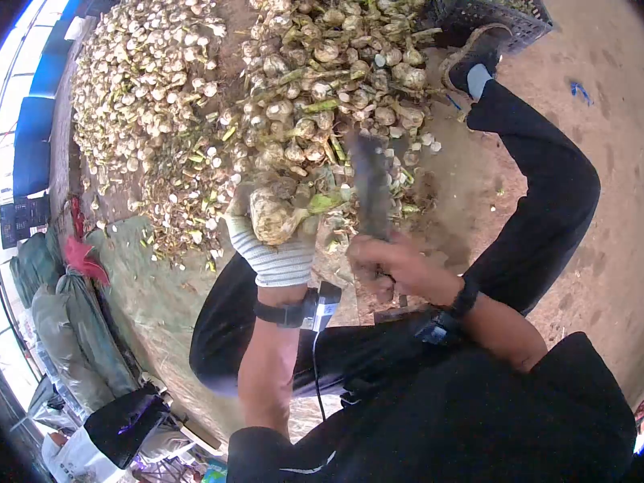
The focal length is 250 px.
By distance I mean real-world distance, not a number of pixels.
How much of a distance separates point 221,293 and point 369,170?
46.3cm

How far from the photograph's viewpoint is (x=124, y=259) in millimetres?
1063

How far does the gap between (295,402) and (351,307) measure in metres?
0.596

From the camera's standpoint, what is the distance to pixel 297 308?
0.995ft

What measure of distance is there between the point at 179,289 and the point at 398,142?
99.1cm

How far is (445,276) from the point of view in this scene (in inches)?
10.70

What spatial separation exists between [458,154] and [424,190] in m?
0.140

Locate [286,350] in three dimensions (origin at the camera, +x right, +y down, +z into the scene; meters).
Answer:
(-0.048, 0.146, 0.308)

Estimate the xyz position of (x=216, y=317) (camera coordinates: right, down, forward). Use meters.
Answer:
(-0.187, 0.134, 0.394)

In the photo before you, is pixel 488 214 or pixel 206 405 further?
pixel 206 405

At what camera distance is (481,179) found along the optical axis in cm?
55.6

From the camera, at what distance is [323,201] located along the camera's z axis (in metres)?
0.275

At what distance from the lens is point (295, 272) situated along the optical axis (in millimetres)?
292

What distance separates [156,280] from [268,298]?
0.976 metres

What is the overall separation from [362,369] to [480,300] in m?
0.230

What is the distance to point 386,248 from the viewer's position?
0.265m

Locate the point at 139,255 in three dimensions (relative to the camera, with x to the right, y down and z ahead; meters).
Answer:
(-0.907, 0.077, 0.978)

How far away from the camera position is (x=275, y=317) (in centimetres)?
29.7

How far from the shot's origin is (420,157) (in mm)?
581
